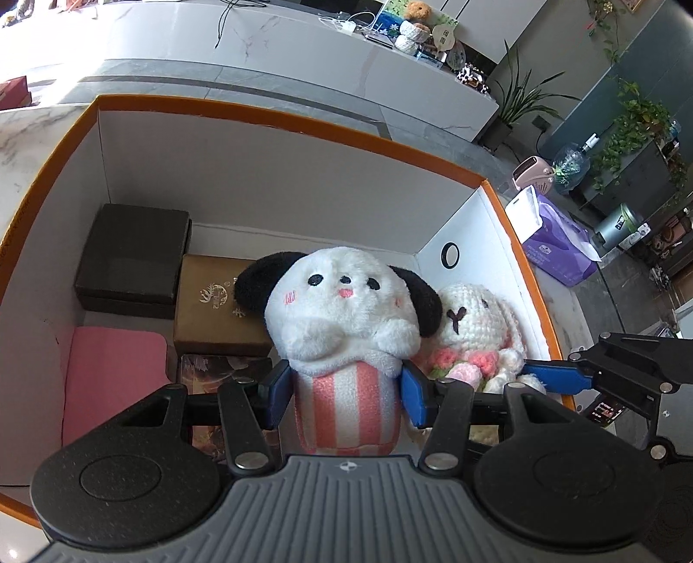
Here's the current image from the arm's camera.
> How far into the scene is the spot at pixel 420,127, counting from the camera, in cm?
149.9 cm
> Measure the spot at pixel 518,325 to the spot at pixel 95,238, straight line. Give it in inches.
11.7 in
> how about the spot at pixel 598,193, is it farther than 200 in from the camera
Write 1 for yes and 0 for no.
0
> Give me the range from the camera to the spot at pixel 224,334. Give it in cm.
16.9 cm
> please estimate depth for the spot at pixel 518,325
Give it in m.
0.201 m
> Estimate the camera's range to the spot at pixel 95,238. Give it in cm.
16.8 cm
